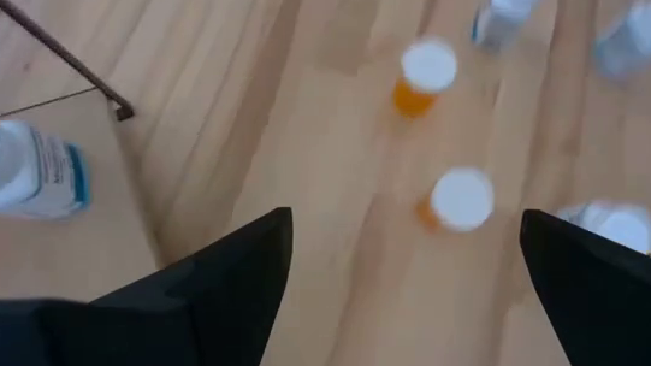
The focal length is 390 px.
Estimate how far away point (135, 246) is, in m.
0.27
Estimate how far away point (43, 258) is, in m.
0.26
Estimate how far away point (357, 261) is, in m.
0.33
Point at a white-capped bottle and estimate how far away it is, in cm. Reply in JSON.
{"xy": [37, 165], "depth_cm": 22.5}
